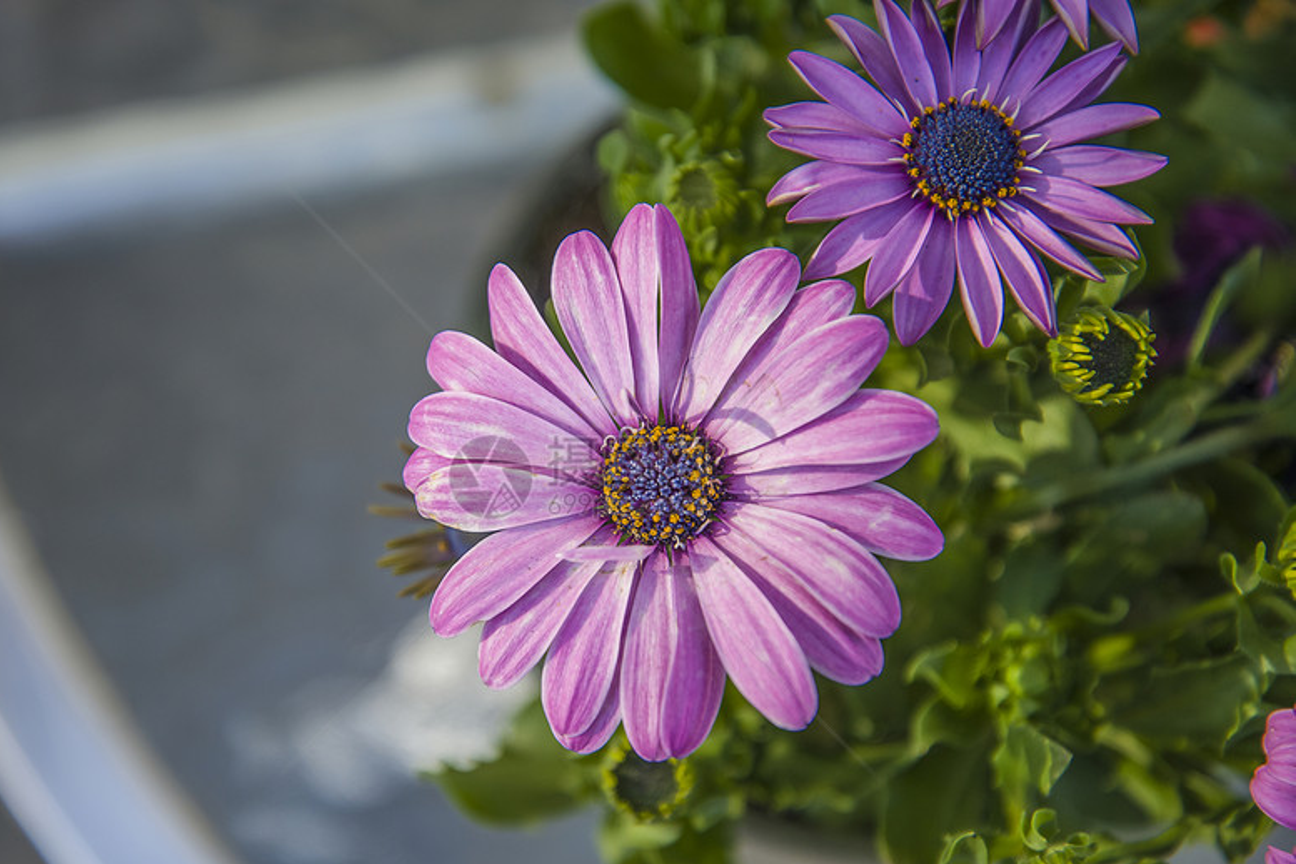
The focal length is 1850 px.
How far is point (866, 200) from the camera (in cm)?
22.5
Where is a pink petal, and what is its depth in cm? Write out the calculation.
Location: (641, 302)
Endpoints: (636, 205), (649, 421)
Size in the image = √((649 − 636)² + (421 − 205)²) = 216 px
Actual size ≈ 2.6 cm
Depth = focal length × actual size ÷ size in the image = 1850 × 2.6 ÷ 216 = 22.3 cm
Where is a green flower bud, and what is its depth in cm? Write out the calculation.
Location: (1101, 356)
Endpoints: (1053, 371), (1155, 339)
Size in the image = √((1155 − 1053)² + (371 − 339)²) = 107 px
Actual size ≈ 1.3 cm
Depth = focal length × actual size ÷ size in the image = 1850 × 1.3 ÷ 107 = 22.5 cm
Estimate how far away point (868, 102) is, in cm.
22.6
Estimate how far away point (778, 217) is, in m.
0.25
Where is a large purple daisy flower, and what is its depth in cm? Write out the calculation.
Location: (671, 491)
Endpoints: (501, 266), (816, 706)
Size in the image = √((816 − 501)² + (706 − 266)²) = 541 px
Actual size ≈ 6.5 cm
Depth = focal length × actual size ÷ size in the image = 1850 × 6.5 ÷ 541 = 22.2 cm
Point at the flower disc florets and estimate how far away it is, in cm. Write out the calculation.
Location: (964, 155)
Endpoints: (903, 135), (1016, 174)
Size in the image = √((1016 − 903)² + (174 − 135)²) = 120 px
Actual size ≈ 1.5 cm
Depth = focal length × actual size ÷ size in the image = 1850 × 1.5 ÷ 120 = 23.1 cm
